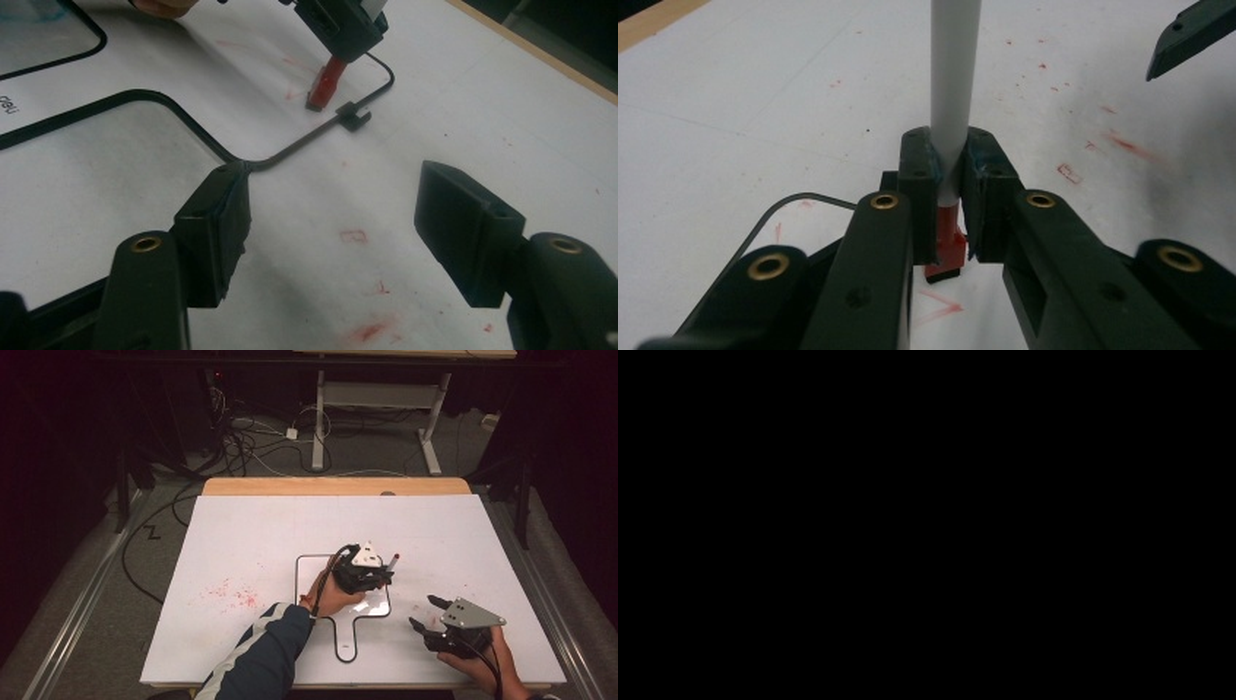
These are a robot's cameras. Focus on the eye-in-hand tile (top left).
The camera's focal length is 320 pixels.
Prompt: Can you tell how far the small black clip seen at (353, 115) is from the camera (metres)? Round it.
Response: It's 0.21 metres away.

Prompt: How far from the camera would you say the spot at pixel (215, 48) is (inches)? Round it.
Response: 8 inches, roughly.

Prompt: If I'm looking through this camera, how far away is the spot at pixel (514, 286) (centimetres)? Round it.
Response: Close to 7 centimetres.

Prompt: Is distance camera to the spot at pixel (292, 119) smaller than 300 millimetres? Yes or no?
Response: yes

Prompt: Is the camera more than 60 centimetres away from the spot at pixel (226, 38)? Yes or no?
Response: no

